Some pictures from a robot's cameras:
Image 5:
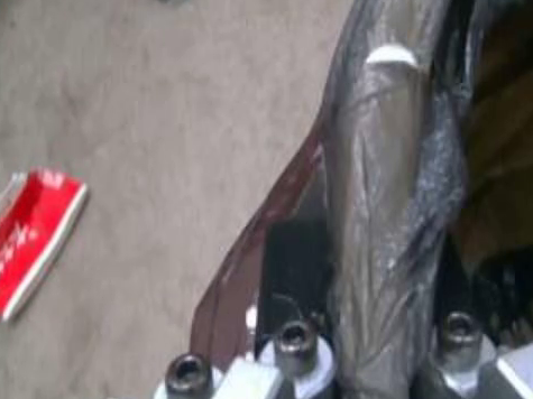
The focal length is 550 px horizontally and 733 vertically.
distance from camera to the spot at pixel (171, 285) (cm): 65.4
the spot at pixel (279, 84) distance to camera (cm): 81.6
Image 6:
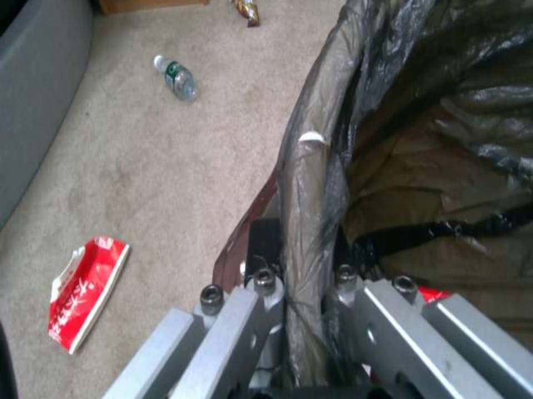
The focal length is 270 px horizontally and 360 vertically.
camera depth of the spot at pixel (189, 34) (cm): 88.3
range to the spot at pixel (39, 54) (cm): 67.1
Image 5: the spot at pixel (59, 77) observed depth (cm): 88.2
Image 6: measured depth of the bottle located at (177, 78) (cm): 70.7
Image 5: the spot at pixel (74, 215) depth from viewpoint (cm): 72.0
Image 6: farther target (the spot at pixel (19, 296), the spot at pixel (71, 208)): spot at pixel (71, 208)
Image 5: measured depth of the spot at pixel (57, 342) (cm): 63.3
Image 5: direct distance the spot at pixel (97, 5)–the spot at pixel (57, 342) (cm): 51.5
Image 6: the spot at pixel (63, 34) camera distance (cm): 74.8
